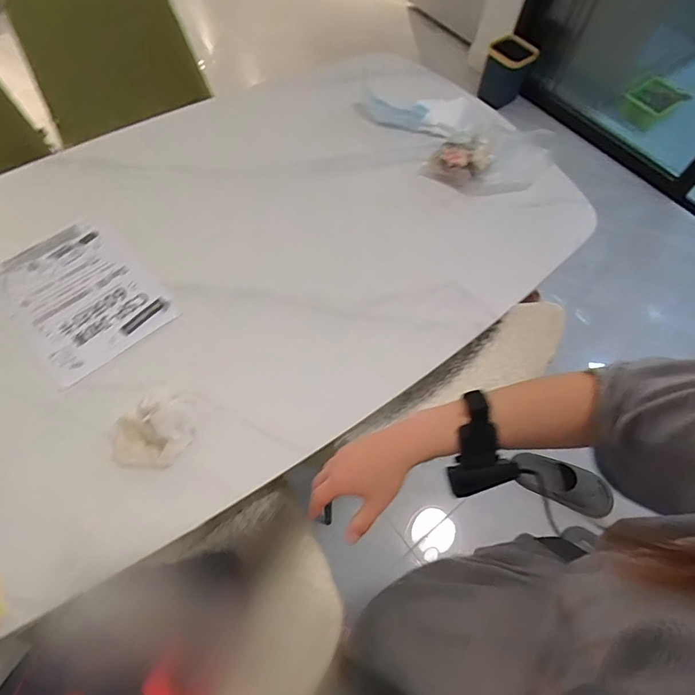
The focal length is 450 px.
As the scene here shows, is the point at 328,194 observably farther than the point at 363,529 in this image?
Yes

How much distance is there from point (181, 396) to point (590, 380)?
0.502 meters

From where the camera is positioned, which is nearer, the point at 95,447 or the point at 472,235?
the point at 95,447

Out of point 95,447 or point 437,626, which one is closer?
point 437,626

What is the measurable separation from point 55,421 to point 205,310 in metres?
0.270

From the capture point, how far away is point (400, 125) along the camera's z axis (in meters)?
1.016

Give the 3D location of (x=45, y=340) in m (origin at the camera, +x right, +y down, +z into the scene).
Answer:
(-0.477, -0.010, 0.704)

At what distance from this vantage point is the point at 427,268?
2.558 ft

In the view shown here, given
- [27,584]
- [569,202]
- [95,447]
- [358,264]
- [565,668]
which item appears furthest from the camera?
[358,264]

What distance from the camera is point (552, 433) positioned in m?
0.425

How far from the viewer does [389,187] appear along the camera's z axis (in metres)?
1.047

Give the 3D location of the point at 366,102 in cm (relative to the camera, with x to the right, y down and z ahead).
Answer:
(4.4, -56.1, 101.9)

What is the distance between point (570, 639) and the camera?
0.278 m

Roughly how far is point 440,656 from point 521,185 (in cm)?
83.5

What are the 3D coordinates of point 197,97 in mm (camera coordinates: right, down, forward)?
(-518, -862, 1536)

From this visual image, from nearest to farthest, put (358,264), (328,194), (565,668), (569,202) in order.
(565,668), (569,202), (328,194), (358,264)

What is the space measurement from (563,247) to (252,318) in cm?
74.0

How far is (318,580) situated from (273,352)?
36.4 centimetres

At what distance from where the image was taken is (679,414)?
31.7 centimetres

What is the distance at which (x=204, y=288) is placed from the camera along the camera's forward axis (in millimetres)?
742

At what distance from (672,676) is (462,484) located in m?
0.251

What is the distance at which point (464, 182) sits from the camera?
0.918 metres

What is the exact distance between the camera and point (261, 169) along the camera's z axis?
1172 millimetres
